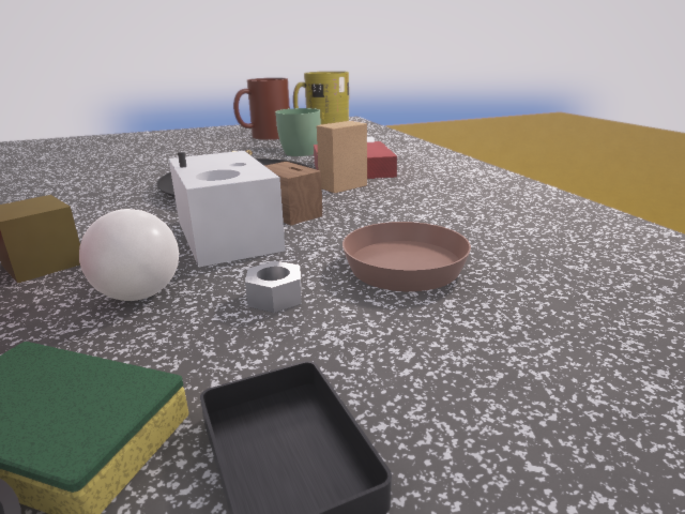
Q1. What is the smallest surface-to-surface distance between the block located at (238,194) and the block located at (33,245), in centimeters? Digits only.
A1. 9

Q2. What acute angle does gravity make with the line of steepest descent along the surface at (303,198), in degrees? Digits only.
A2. 0

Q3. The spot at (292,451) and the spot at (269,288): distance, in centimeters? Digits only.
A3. 13

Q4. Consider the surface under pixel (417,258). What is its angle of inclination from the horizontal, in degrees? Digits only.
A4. 0

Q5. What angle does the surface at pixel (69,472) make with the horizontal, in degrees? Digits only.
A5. 0

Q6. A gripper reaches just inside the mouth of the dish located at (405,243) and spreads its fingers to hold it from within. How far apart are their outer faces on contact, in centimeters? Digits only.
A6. 10

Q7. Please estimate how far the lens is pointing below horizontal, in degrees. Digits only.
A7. 24

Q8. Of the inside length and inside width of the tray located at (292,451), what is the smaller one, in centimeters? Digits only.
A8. 6

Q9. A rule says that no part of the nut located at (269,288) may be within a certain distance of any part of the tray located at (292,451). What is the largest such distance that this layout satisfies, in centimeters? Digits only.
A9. 8

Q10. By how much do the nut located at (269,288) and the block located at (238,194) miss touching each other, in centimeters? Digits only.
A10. 6

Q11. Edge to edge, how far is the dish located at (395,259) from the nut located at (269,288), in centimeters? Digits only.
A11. 4

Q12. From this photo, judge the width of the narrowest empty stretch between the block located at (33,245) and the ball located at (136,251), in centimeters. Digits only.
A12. 6

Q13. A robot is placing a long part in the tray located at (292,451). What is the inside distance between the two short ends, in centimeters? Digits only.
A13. 9

